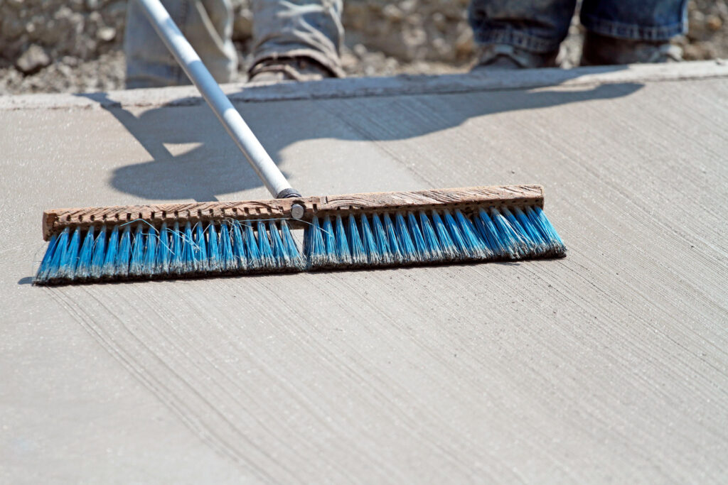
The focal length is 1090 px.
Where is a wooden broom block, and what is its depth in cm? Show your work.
Location: (283, 207)
Edges: (43, 221), (542, 192)
Apparent size = √((542 - 43)² + (221 - 192)²) = 500 px
Real size ≈ 79.6 cm
Depth = focal length · real size / apparent size = 1090 · 79.6 / 500 = 173.5 cm
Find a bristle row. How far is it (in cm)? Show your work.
Location: (285, 253)
Edges: (45, 258), (554, 232)
Apparent size = √((554 - 45)² + (258 - 232)²) = 510 px
Real size ≈ 81.0 cm
Depth = focal length · real size / apparent size = 1090 · 81.0 / 510 = 173.1 cm
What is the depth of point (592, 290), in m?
1.721
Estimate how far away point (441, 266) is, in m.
1.765
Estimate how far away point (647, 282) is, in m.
1.749
